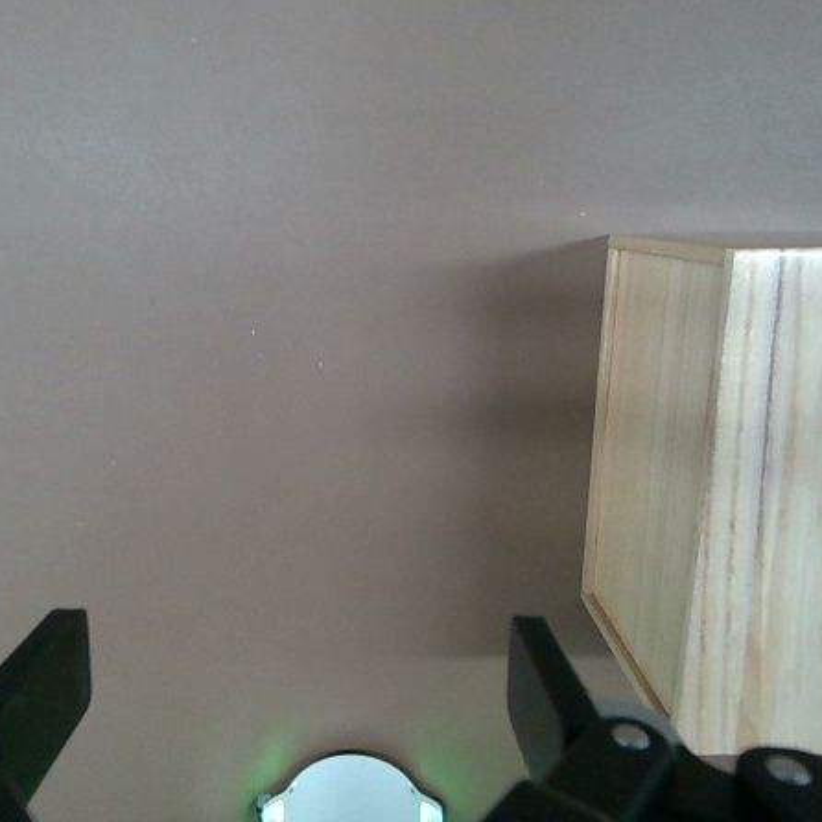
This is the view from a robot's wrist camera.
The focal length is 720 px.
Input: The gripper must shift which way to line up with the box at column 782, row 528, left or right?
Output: right
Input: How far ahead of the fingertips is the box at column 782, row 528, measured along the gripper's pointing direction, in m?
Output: 0.278 m
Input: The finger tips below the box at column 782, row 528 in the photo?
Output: yes
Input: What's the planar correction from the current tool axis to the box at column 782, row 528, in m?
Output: right 0.284 m; down 0.050 m
